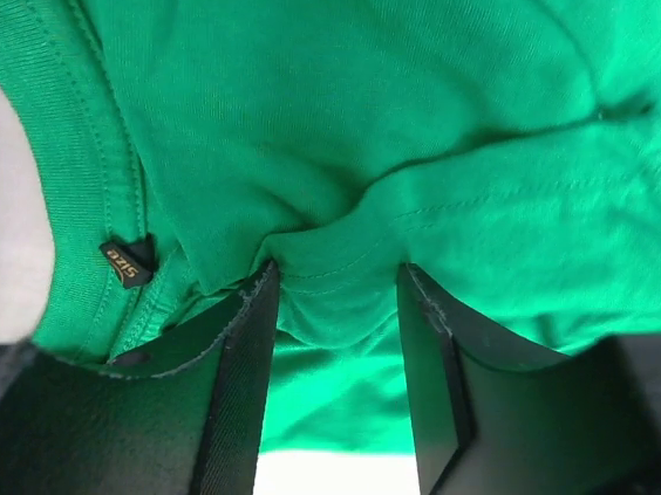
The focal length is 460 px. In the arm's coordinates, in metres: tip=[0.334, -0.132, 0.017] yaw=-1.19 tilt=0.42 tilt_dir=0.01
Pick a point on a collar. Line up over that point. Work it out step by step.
Collar: at (82, 167)
Where the gripper would land: (341, 272)
Gap right in the picture ≈ -0.072 m
Gap up in the picture ≈ 0.038 m
Picture right, in the arm's axes = (cos(yaw), sin(yaw)) = (cos(-1.19), sin(-1.19)) = (0.372, -0.928)
Picture up, in the arm's axes = (-sin(yaw), cos(yaw)) = (0.928, 0.372)
Move = gap right * picture right + gap up * picture up = -0.072 * (0.372, -0.928) + 0.038 * (0.928, 0.372) = (0.008, 0.081) m
New position = tip + move = (0.334, -0.132) + (0.008, 0.081) = (0.342, -0.051) m
Length of the move = sqrt(0.008^2 + 0.081^2) = 0.081 m
Lined up before moving (within 0.02 m)? 0.081 >= 0.02, so no
